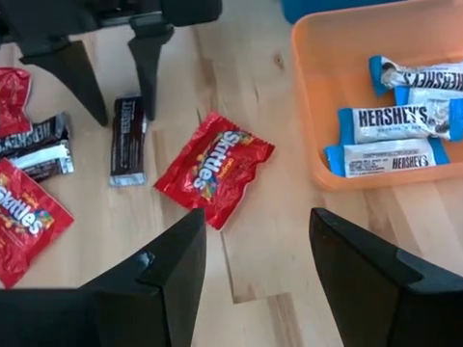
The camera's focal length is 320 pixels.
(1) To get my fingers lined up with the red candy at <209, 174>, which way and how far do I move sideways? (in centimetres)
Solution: Left by 3.3 cm.
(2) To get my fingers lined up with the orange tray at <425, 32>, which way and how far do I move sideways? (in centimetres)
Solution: Right by 14.1 cm.
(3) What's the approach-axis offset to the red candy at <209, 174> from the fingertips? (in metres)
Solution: 0.138 m.
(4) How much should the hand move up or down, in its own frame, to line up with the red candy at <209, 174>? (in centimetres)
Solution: Down by 3.5 cm.
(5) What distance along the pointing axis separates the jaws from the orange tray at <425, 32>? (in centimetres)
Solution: 17.8 cm.
